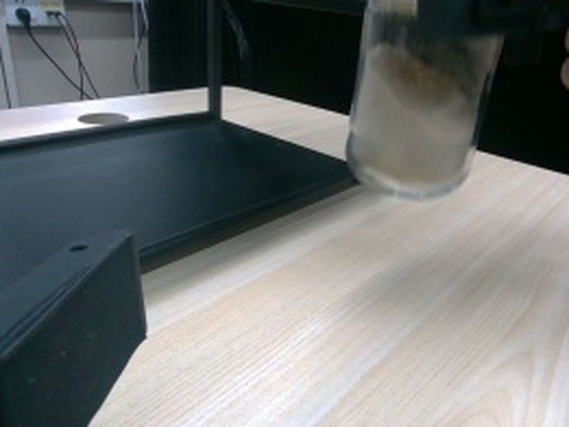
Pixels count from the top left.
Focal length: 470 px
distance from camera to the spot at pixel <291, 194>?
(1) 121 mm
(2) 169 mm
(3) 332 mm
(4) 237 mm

3

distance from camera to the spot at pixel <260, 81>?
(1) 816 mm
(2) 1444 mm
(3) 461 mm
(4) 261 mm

2

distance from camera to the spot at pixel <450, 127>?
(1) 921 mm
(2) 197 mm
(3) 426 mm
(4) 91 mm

2

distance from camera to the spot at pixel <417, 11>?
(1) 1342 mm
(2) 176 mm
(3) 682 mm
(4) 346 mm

2

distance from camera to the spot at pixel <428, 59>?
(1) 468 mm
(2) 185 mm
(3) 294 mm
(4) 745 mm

2

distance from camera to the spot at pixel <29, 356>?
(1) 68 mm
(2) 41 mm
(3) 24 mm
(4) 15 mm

1

